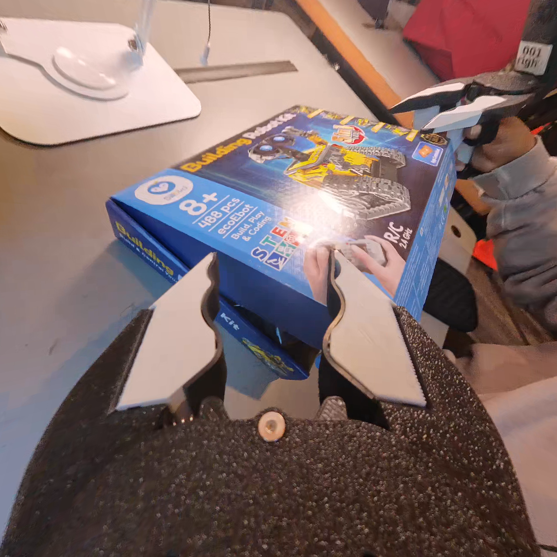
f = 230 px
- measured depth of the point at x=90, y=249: 22.1 cm
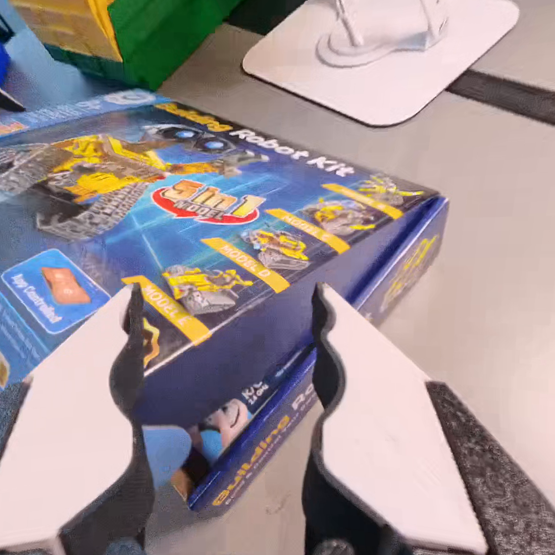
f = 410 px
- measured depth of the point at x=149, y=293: 16.0 cm
